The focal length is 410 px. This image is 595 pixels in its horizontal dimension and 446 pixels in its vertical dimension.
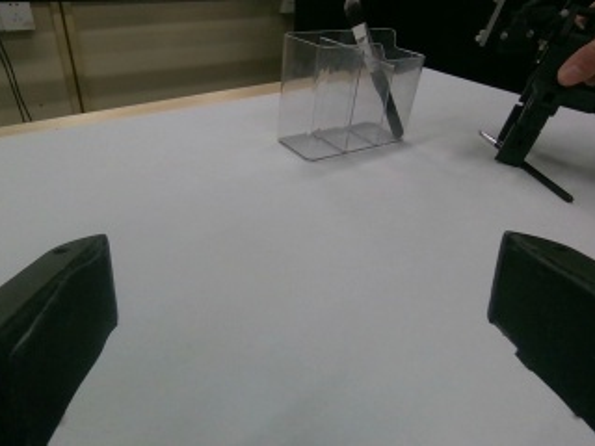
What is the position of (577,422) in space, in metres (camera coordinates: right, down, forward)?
(0.121, 0.087, 0.185)

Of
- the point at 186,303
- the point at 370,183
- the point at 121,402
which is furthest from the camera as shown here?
the point at 370,183

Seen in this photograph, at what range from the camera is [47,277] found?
0.214 feet

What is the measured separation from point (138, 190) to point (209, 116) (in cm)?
17.4

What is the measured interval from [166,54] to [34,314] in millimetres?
1635

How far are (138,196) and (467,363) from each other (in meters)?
0.24

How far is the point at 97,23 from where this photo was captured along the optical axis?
50.68 inches

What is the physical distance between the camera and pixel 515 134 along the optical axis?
390 millimetres

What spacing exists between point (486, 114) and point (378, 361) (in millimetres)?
435

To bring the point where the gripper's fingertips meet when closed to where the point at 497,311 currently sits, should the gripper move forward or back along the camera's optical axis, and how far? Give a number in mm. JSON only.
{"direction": "back", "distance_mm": 19}

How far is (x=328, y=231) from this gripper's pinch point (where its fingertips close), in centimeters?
17.2

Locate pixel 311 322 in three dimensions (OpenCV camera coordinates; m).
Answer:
(0.007, 0.053, 0.215)

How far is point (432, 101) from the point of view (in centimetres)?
56.2

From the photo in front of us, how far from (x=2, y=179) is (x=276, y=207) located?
0.716 feet

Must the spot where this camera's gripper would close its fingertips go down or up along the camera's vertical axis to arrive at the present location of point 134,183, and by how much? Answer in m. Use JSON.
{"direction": "up", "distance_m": 0.040}

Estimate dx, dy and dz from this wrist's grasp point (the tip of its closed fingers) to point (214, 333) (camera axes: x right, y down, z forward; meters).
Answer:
(-0.042, 0.048, 0.087)

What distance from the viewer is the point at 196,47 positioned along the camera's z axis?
5.069 feet

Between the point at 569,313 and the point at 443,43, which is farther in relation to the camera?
the point at 443,43

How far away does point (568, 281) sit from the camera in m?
0.08

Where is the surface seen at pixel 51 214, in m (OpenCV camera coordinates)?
(-0.173, -0.006, 0.268)

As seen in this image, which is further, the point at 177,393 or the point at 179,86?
the point at 179,86

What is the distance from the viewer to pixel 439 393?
188mm

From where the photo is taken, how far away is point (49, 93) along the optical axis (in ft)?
4.20

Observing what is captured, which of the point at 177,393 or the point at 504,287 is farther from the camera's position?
the point at 177,393

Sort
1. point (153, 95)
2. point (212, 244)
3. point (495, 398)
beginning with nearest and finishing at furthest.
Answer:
1. point (495, 398)
2. point (212, 244)
3. point (153, 95)

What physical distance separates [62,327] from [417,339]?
18.4cm

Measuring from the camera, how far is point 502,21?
0.38m
